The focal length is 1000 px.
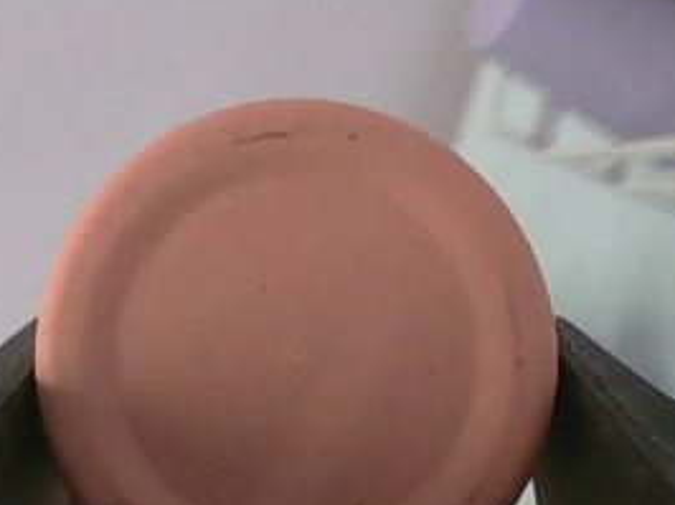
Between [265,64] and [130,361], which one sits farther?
[265,64]

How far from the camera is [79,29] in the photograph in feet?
2.75

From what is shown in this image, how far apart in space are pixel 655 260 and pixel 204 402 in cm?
51.2

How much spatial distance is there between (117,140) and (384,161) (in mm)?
769

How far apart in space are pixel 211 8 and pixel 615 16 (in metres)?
0.49

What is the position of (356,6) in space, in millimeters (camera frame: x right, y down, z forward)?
(18, -231, 925)

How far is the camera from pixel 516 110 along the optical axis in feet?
2.64

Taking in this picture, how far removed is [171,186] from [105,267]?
12mm

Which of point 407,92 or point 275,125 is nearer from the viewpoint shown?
point 275,125

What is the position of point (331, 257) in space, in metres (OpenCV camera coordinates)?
(-0.001, 0.001, 0.116)

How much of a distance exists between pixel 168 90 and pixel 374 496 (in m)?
0.79

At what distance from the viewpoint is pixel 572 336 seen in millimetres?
130

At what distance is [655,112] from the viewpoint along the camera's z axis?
48.3cm

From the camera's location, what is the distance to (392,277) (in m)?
0.12

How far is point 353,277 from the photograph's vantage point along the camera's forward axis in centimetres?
11.6

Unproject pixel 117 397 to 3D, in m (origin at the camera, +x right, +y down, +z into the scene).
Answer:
(-0.025, 0.016, 0.114)

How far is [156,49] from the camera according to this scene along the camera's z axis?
33.97 inches

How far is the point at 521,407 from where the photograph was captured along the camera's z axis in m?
0.12

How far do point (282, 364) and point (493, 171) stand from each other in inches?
28.06

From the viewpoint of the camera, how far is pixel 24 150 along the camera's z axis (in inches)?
32.62

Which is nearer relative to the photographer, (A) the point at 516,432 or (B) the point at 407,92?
(A) the point at 516,432
